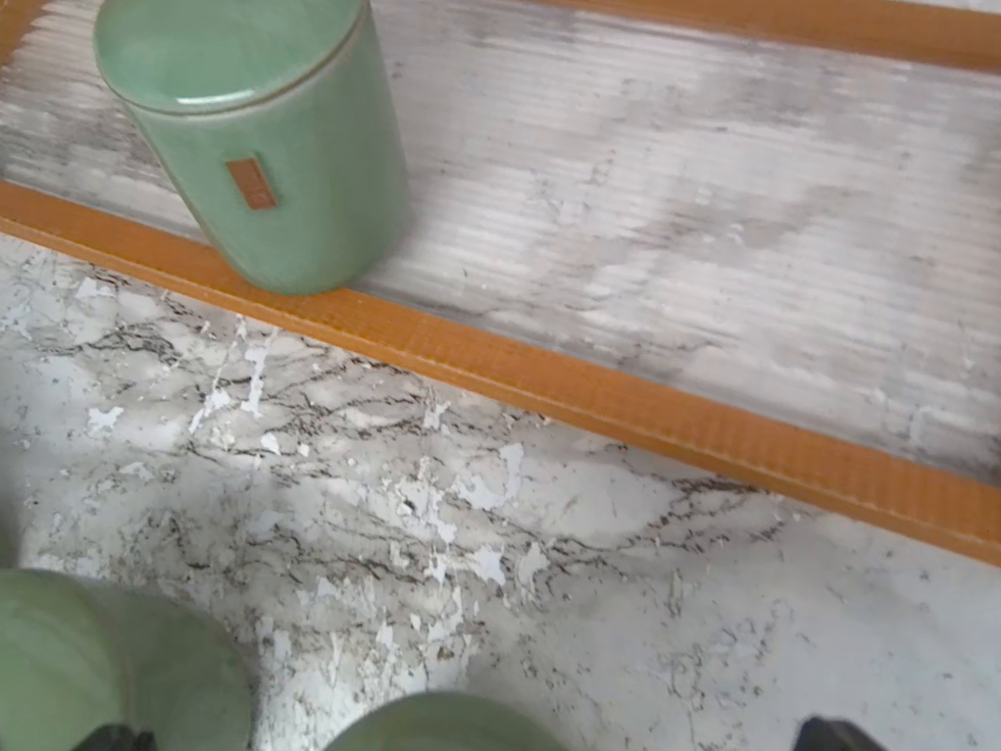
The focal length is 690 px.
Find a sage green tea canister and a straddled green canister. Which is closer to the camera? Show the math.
Sage green tea canister: at (37, 656), depth ~ 15.7 cm
Straddled green canister: at (235, 22), depth ~ 18.0 cm
Depths: 15.7 < 18.0
Answer: sage green tea canister
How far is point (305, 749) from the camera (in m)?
0.219
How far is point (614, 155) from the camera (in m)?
0.280
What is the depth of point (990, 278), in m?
0.239
